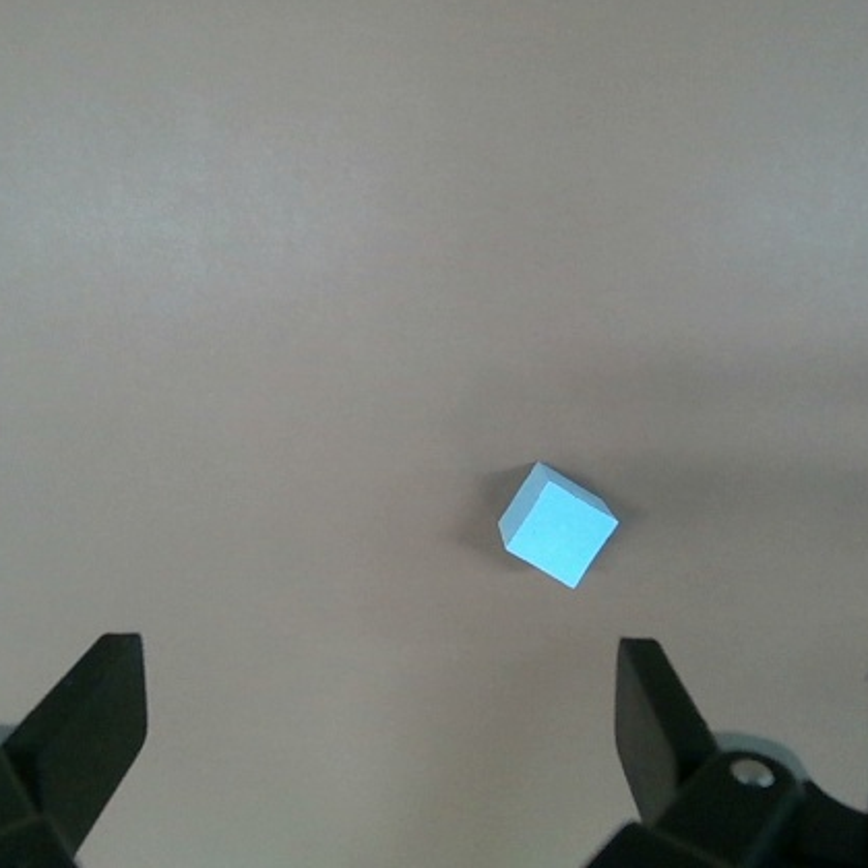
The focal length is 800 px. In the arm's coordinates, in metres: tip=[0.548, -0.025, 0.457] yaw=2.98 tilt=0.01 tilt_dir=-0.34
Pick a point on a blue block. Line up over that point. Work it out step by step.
Blue block: at (554, 525)
Going straight down, the gripper lands at: (426, 409)
Offset right in the picture ≈ 0.092 m
Offset up in the picture ≈ -0.077 m
Picture right, in the arm's axes = (cos(yaw), sin(yaw)) = (cos(2.98), sin(2.98)) = (-0.987, 0.161)
Picture up, in the arm's axes = (-sin(yaw), cos(yaw)) = (-0.161, -0.987)
Move = offset right × picture right + offset up × picture up = 0.092 × (-0.987, 0.161) + (-0.077) × (-0.161, -0.987) = (-0.078, 0.091) m
Goal = tip + move = (0.548, -0.025) + (-0.078, 0.091) = (0.470, 0.066) m
Length of the move = √((-0.078)² + 0.091²) = 0.120 m
Lined up already (within 0.02 m)? 0.120 ≥ 0.02, so no
